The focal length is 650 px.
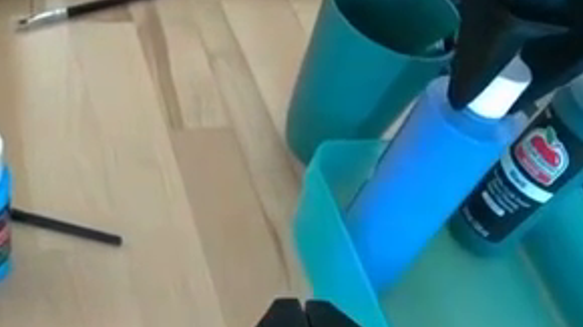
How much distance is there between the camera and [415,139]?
32.4 cm

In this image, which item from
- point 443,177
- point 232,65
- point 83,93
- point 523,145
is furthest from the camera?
point 232,65

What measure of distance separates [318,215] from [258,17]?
0.767ft

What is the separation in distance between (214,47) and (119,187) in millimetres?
157

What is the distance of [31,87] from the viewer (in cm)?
42.3

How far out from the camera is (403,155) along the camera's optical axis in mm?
332

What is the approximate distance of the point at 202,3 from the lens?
1.747 feet

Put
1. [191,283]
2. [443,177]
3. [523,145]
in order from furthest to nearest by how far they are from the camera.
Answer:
[523,145] → [191,283] → [443,177]

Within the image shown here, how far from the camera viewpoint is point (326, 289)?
0.377 m

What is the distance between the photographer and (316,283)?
38.8 cm

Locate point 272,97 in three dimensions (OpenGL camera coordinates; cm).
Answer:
(-1.5, 4.9, -49.1)

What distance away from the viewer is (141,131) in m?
0.430

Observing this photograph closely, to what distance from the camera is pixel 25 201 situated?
14.49 inches

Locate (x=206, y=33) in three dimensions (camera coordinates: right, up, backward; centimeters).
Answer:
(-6.7, 10.0, -51.2)

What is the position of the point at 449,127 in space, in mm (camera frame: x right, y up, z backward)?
(72, 16, -310)

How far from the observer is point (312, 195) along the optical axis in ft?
1.228

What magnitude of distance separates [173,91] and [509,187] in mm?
233

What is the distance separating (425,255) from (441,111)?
15.8 centimetres

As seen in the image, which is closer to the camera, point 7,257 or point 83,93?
point 7,257

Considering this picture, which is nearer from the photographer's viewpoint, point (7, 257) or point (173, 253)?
point (7, 257)

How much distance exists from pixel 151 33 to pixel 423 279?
0.872 ft

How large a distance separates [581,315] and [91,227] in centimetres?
32.0

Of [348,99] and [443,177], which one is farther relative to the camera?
[348,99]
